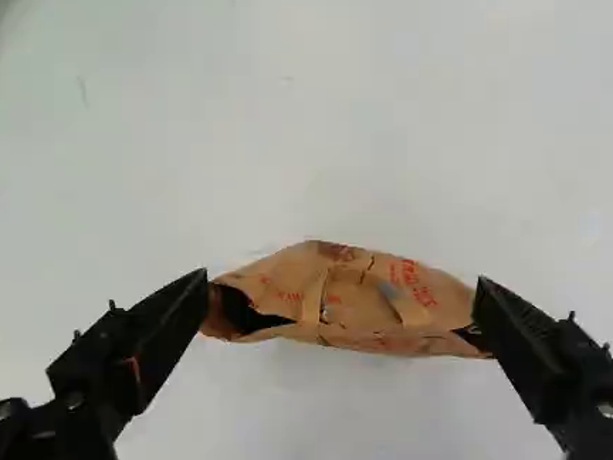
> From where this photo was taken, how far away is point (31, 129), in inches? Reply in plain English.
The distance from the camera to point (31, 129) is 31.9 inches.
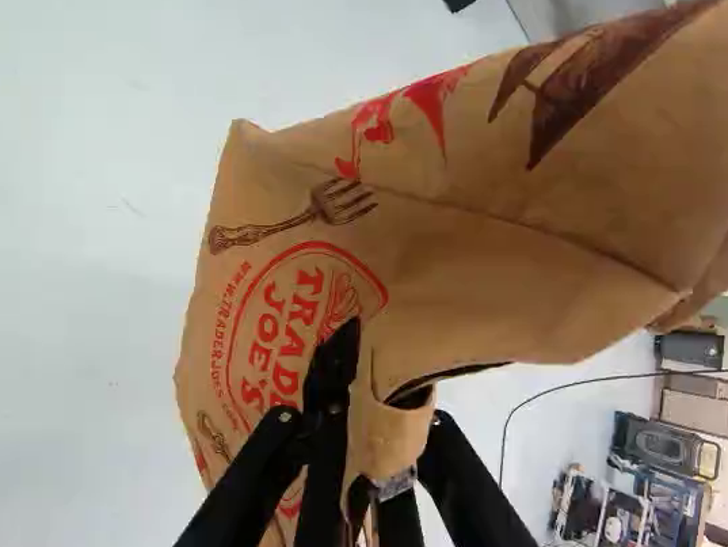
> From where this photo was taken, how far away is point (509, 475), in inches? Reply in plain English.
The distance from the camera to point (509, 475) is 77.8 inches.
